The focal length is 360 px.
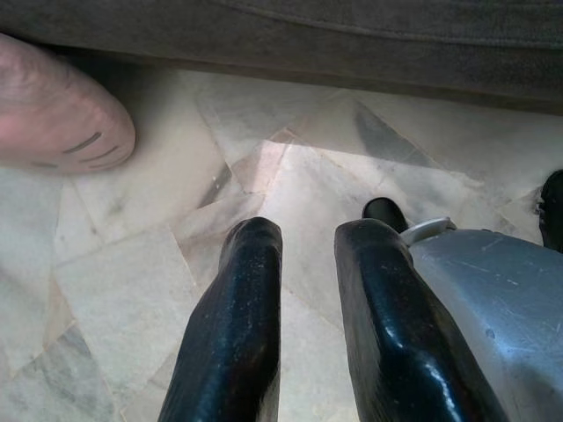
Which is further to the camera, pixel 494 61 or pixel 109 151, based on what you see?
pixel 109 151

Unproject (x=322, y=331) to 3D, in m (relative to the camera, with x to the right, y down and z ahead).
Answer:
(0.067, 0.223, 0.633)

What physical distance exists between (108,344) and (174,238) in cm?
26.5

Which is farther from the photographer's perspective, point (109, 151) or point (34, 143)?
point (109, 151)

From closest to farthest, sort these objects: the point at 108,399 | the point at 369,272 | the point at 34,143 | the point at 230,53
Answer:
the point at 369,272, the point at 230,53, the point at 34,143, the point at 108,399

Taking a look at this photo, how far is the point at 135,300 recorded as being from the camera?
0.706m

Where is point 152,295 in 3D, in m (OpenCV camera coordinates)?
(-0.263, 0.175, 0.699)

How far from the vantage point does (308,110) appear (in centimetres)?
64.4

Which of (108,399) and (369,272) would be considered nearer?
(369,272)

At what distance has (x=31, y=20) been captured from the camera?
0.371 meters

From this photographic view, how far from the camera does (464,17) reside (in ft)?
0.829

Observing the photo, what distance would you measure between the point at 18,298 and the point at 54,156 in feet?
1.355

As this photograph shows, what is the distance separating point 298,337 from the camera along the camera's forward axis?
2.105 ft

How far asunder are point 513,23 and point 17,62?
503 millimetres

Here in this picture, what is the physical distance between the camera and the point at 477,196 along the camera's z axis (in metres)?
0.591

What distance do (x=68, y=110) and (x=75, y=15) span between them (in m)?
0.185

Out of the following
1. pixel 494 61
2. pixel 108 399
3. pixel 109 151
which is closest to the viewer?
pixel 494 61

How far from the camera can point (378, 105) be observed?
0.620 m

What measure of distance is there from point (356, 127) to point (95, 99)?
0.422 m

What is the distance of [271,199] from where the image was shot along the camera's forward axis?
0.656m

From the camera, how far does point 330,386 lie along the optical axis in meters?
0.630

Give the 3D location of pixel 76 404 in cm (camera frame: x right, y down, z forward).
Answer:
(-43.8, 41.6, 73.7)

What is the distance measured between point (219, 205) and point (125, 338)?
0.337 m
